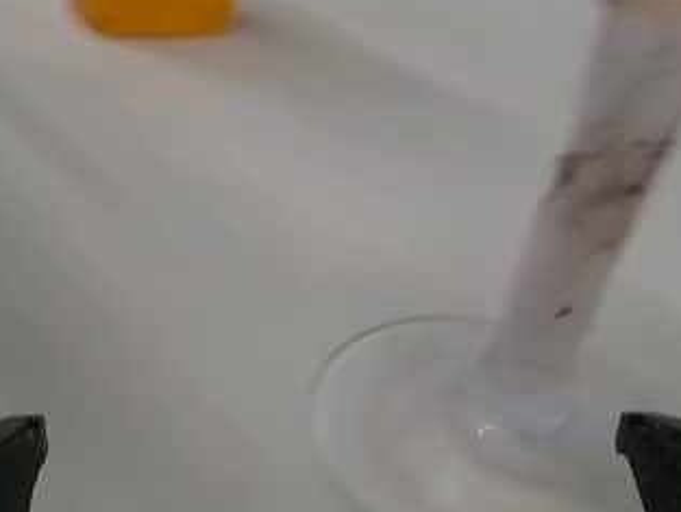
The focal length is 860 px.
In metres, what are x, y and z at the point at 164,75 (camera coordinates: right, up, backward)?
(-0.054, 0.055, -0.269)

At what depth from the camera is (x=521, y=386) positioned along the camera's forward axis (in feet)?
0.532

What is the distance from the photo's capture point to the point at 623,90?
0.110 meters

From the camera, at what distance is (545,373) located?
150 millimetres

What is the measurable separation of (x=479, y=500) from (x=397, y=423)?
0.020 m

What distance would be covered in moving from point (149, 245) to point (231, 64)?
0.379 feet

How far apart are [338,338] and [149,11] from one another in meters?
0.166

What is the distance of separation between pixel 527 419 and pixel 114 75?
17.0 cm

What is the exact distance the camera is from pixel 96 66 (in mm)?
266

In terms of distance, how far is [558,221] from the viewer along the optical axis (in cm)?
12.4

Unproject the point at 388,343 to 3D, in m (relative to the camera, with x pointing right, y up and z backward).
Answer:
(0.009, -0.017, -0.169)

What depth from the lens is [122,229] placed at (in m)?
0.189

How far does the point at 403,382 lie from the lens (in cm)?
15.9

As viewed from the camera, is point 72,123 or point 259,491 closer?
point 259,491

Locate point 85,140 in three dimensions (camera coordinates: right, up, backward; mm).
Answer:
(-66, 30, -223)

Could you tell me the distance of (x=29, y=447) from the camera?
0.300 feet

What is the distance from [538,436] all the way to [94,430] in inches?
3.02

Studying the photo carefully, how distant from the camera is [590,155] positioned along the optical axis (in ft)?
0.379

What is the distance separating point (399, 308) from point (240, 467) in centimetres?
5.7
